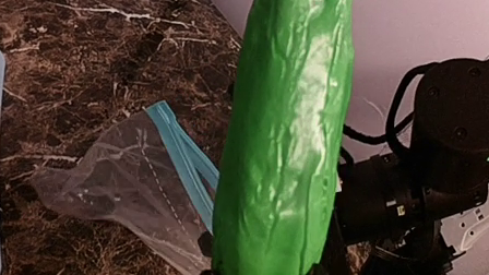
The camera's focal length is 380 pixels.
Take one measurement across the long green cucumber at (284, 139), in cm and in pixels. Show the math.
Actual size: about 2.7 cm
Edges: (229, 131), (339, 148)
Apparent size = sqrt((339 - 229)^2 + (148 - 131)^2) = 111 px
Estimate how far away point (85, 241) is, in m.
0.307
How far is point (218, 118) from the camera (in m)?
0.573
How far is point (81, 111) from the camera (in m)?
0.405
